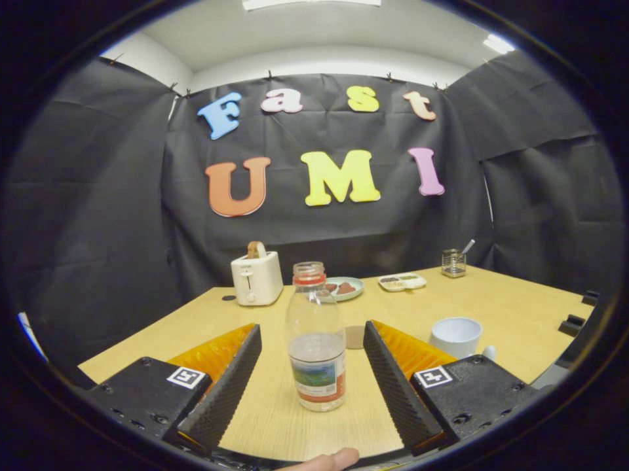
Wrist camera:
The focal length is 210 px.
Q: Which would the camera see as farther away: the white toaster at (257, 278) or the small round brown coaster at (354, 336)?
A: The white toaster.
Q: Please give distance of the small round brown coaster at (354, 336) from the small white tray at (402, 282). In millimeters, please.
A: Around 354 mm.
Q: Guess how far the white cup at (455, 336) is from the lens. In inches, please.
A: Around 8.6 in.
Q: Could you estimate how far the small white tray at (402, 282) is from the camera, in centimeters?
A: Around 65.0 cm.
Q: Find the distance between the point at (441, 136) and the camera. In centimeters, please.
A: Around 94.3 cm.
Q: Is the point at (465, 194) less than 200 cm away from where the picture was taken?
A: Yes.
